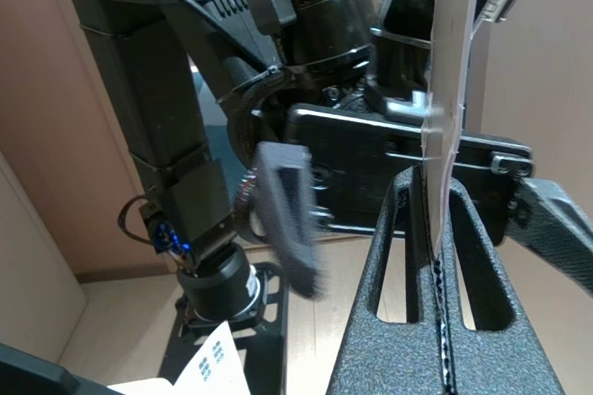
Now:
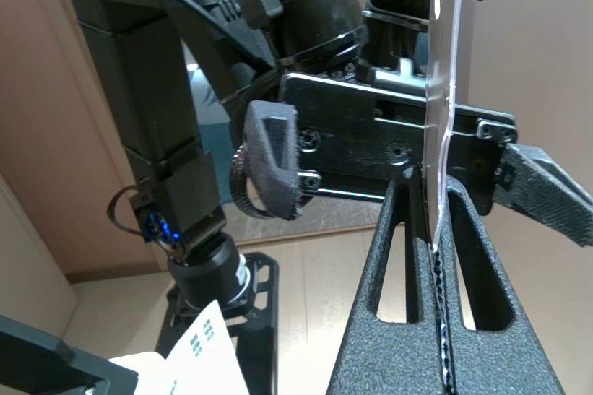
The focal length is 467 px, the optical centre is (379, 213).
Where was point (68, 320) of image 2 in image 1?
[76, 322]
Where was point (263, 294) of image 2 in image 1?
[273, 305]
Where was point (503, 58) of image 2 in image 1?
[521, 68]
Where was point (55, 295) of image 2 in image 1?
[65, 296]
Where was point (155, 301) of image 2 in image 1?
[163, 304]
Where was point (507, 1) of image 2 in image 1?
[526, 11]
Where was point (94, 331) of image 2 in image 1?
[101, 334]
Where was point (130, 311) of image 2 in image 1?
[138, 314]
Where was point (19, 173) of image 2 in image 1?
[32, 174]
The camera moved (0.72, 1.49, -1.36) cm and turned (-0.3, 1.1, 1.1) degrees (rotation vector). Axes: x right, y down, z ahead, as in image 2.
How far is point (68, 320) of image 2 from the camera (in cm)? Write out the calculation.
Same point in image 1: (76, 322)
Lens distortion: small
With the camera's turn undone = (76, 322) rotated by (0.3, -1.1, -1.1) degrees = (66, 327)
Shift in y = 327 - 320 = 7 px, too small to triangulate
Depth by eye ≈ 133.3 cm
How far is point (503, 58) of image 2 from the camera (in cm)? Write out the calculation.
Same point in image 1: (521, 68)
Lens distortion: small
With the camera's turn undone = (521, 68) rotated by (0.3, -1.1, -1.1) degrees = (509, 64)
Shift in x = 509 - 503 = 6 px, too small to triangulate
Depth by eye ≈ 85.5 cm
